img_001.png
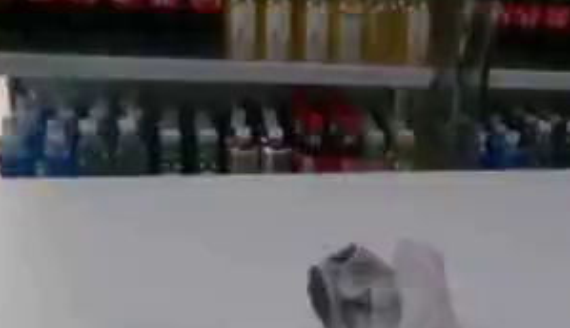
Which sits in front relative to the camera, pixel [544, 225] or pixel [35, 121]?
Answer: pixel [544, 225]
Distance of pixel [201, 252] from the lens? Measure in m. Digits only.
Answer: 0.45
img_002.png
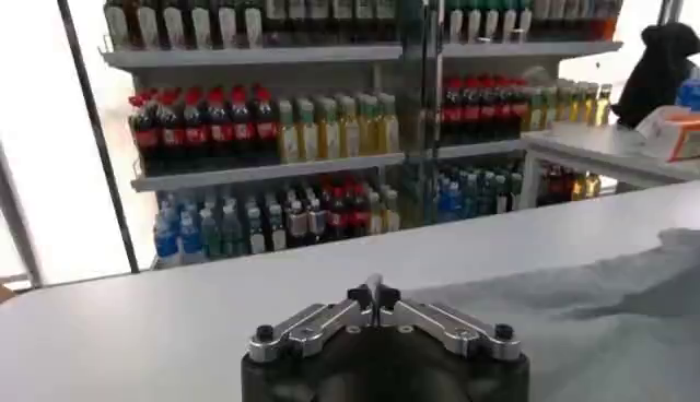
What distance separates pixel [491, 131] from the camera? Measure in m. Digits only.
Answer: 1.43
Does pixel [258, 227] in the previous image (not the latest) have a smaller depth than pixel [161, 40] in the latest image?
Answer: Yes
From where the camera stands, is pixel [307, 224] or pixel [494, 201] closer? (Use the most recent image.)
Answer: pixel [307, 224]
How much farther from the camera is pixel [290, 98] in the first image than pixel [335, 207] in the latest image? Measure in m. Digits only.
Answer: 0.22
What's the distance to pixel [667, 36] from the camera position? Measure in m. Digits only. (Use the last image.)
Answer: 1.22
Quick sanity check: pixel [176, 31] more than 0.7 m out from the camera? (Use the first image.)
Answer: Yes
